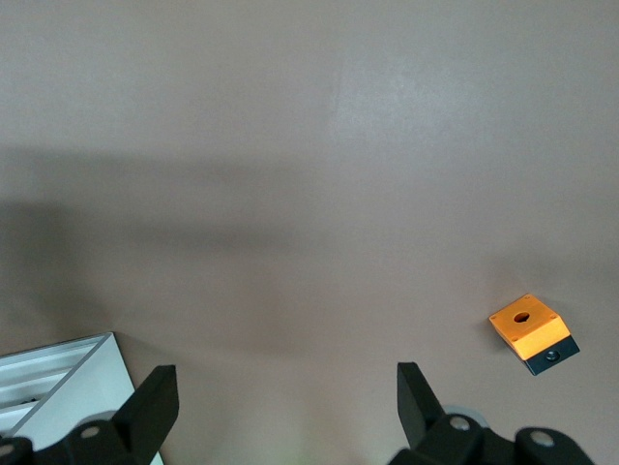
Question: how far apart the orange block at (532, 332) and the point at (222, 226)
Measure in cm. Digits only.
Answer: 45.0

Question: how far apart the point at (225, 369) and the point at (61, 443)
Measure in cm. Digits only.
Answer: 53.2

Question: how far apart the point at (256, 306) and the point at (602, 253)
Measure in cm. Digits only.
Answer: 51.9

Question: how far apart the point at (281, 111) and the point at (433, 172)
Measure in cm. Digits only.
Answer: 22.4

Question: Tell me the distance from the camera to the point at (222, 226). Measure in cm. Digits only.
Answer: 54.1

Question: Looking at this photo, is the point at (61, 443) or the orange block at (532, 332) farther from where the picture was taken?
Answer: orange block at (532, 332)

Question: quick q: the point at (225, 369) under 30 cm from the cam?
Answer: No

